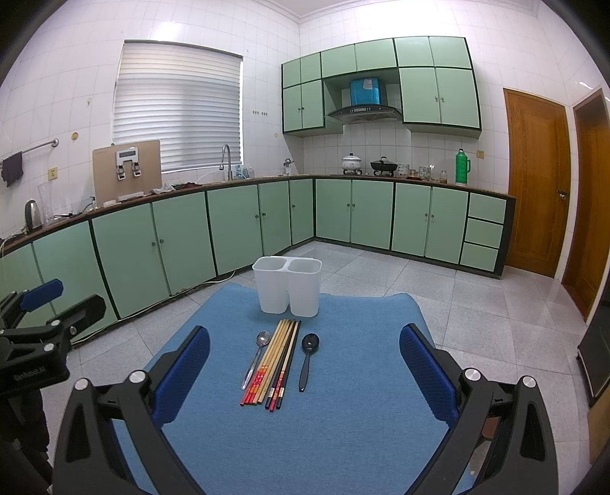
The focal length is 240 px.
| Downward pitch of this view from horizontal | 18° |
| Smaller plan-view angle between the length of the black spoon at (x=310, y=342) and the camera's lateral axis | 75° |
